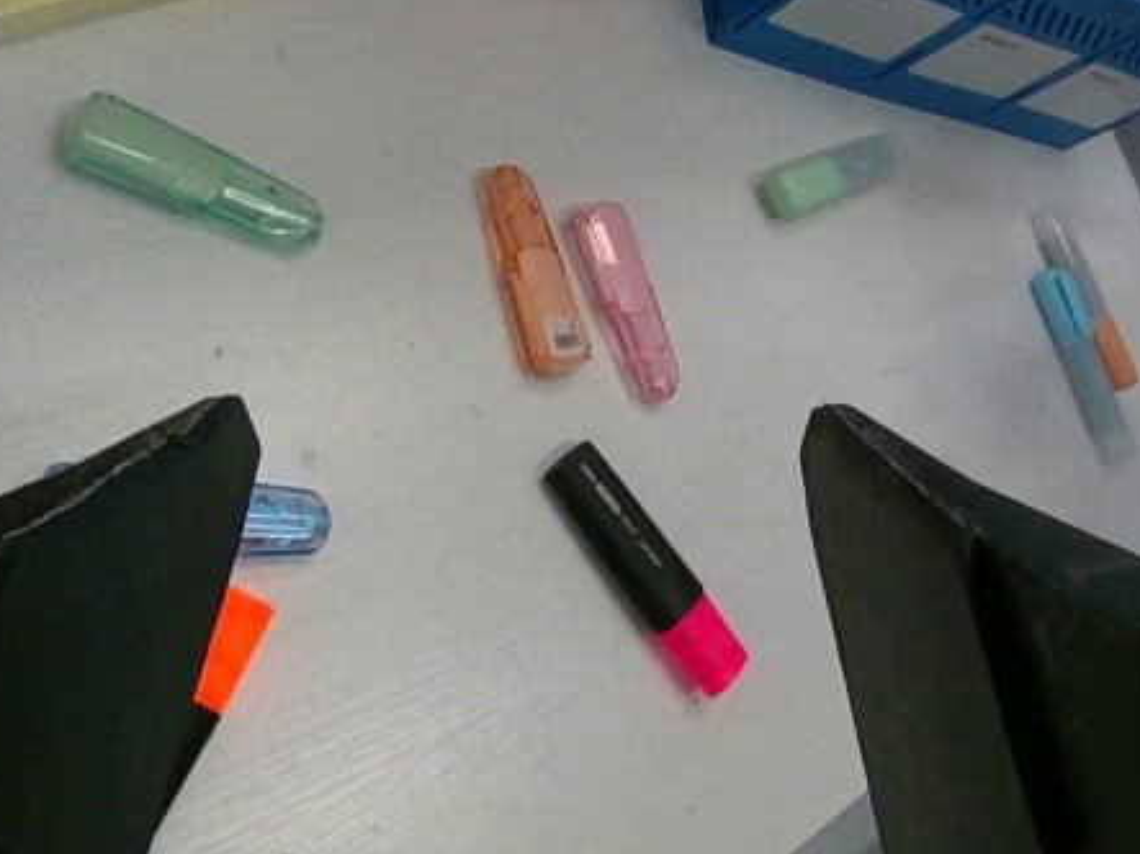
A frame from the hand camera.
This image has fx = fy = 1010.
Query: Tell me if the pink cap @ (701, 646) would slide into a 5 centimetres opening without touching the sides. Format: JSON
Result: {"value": true}
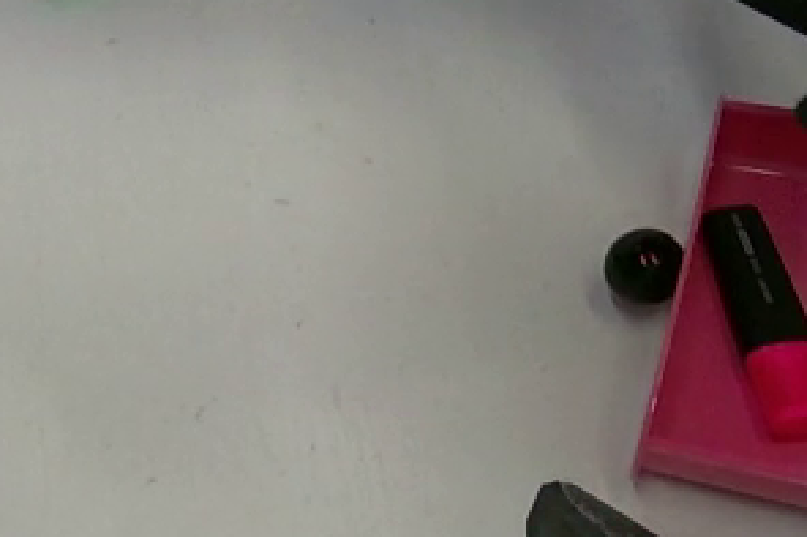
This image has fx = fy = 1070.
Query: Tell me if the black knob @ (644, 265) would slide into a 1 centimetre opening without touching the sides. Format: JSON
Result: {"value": false}
